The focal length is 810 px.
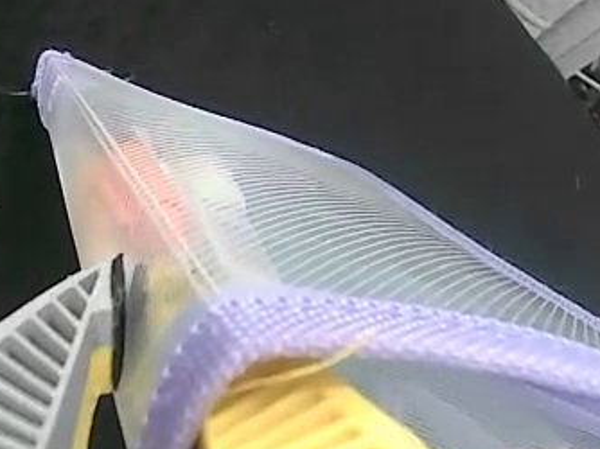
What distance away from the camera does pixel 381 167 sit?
1.267 feet

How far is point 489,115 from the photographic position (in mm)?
435

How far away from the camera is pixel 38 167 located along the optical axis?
291 millimetres

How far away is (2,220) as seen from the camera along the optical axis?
281 millimetres

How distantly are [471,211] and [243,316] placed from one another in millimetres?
312

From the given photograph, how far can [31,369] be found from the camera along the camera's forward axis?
0.365 ft

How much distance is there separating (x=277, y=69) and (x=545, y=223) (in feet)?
0.562

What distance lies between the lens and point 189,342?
4.57 inches

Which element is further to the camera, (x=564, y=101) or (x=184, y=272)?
(x=564, y=101)

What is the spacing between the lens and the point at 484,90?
17.16 inches

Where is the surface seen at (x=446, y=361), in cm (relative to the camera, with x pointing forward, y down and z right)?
(12.7, 2.0, 2.1)

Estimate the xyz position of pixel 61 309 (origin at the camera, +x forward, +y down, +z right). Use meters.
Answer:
(0.128, 0.014, -0.038)

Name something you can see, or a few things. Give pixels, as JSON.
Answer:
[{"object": "pouch", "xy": [374, 241]}]

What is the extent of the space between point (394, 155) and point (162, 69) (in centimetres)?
12.3

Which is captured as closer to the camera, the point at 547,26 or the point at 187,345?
the point at 187,345

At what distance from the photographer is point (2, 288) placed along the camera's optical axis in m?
0.277

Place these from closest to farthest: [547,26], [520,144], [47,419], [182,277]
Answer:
[47,419]
[182,277]
[520,144]
[547,26]

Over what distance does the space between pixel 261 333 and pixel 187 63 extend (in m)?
0.240
